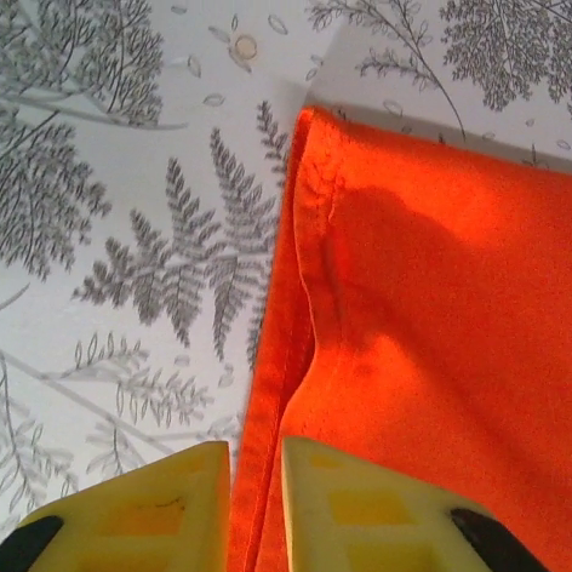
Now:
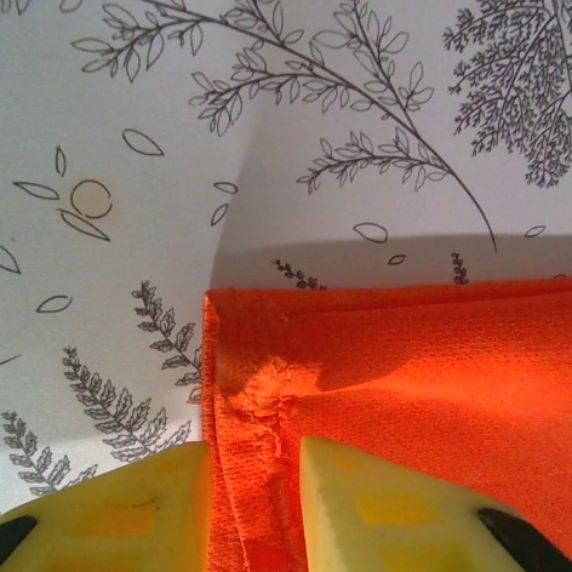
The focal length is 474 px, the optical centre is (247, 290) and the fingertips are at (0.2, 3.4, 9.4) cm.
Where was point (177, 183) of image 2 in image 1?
[291, 51]
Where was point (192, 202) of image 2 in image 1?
[297, 64]
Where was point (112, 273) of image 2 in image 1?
[248, 91]
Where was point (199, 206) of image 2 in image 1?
[301, 67]
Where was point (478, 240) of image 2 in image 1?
[454, 132]
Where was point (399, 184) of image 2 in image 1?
[410, 85]
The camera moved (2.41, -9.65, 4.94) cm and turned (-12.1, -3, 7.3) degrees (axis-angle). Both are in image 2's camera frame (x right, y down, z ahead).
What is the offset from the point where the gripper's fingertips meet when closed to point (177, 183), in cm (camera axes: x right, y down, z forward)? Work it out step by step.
In image 1: (291, 51)
Lens distortion: small
Corrected for the turn = (291, 51) rotated by (12.1, 3, -7.3) degrees = (282, -100)
Parallax in y = -100 - 183 = -283 px
Pixels from centre = -100 - 290 = -390 px
Depth = (focal length * move down - pixels from centre * move ahead) / parallax = (474 * (-9.65) - (-390) * 4.94) / (-283) = (-4574.1 - (-1926.6)) / (-283) = -2647.5 / (-283) = 9.4 cm
Right of the camera = (x - centre x) * depth / focal length = (177 - 247) * 9.4 / 474 = -1.4 cm
Down from the camera = (y - centre y) * depth / focal length = (183 - 290) * 9.4 / 474 = -2.1 cm
From the fingertips = (right, down, depth) - fingertips = (-1.4, -2.1, 9.4) - (0.2, 3.4, 9.4) = (-1.6, -5.5, 0.0) cm
Between the fingers? no
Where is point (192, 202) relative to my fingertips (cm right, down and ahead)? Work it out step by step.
In image 1: (297, 64)
Lens distortion: small
Corrected for the turn = (297, 64) rotated by (12.1, 3, -7.3) degrees = (291, -84)
Parallax in y = -84 - 202 = -286 px
Pixels from centre = -84 - 290 = -374 px
Depth = (focal length * move down - pixels from centre * move ahead) / parallax = (474 * (-9.65) - (-374) * 4.94) / (-286) = (-4574.1 - (-1847.56)) / (-286) = -2726.54 / (-286) = 9.5 cm
Right of the camera = (x - centre x) * depth / focal length = (192 - 247) * 9.5 / 474 = -1.1 cm
Down from the camera = (y - centre y) * depth / focal length = (202 - 290) * 9.5 / 474 = -1.8 cm
From the fingertips = (right, down, depth) - fingertips = (-1.1, -1.8, 9.5) - (0.2, 3.4, 9.4) = (-1.3, -5.2, 0.1) cm
Between the fingers? no
